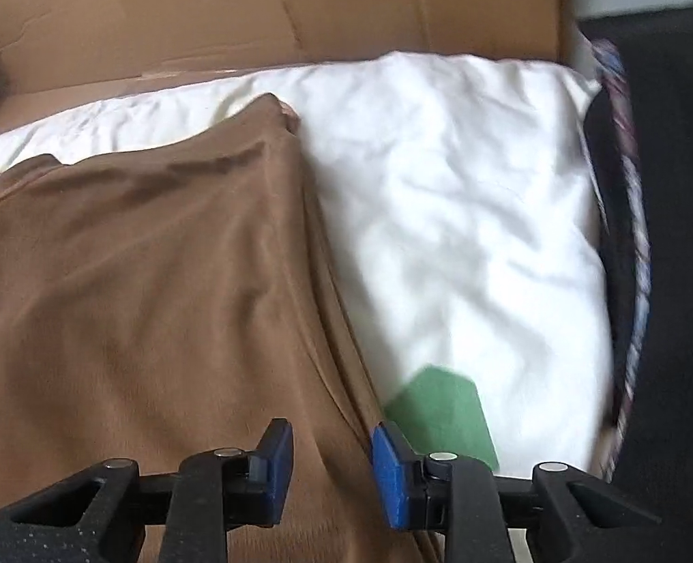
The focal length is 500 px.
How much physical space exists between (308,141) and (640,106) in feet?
0.750

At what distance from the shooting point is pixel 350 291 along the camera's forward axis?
250 millimetres

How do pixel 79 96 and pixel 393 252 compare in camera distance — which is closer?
pixel 393 252

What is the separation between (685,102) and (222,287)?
0.717ft

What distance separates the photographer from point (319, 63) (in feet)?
1.447

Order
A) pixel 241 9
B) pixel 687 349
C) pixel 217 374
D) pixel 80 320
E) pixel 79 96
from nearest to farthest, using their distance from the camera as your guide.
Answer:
pixel 687 349 → pixel 217 374 → pixel 80 320 → pixel 241 9 → pixel 79 96

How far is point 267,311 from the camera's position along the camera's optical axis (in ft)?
0.765

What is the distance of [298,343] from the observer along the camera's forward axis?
214 mm

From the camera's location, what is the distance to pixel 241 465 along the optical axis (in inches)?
3.63

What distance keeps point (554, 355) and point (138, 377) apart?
0.622ft

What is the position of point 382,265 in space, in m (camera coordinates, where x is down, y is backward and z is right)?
(-0.008, -0.257, 0.018)

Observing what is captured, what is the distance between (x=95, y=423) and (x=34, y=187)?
0.667 feet

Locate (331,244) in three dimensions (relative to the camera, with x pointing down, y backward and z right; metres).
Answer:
(-0.020, -0.273, -0.008)

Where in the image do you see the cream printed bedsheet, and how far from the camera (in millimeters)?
(457, 231), 259 millimeters

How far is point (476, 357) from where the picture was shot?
0.214 meters

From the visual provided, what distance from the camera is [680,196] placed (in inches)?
5.36

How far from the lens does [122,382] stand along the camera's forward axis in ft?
0.738

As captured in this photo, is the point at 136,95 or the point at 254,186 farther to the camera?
the point at 136,95
